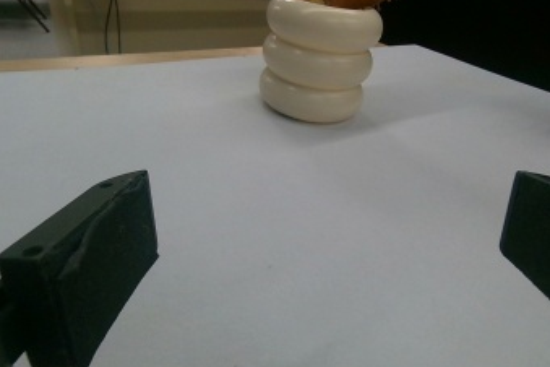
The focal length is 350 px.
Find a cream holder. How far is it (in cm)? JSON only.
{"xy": [320, 41], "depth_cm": 28.6}
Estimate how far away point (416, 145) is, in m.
0.32
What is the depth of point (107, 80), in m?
0.34
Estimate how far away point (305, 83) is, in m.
0.31
